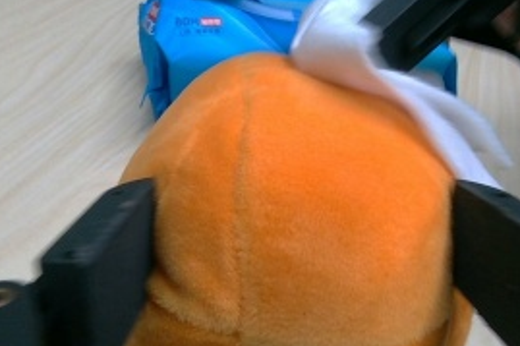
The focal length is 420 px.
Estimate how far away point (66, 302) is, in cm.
6.3
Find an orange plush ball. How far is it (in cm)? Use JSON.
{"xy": [306, 314], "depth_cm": 8.0}
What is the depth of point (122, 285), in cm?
7.3
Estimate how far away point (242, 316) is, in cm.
8.0
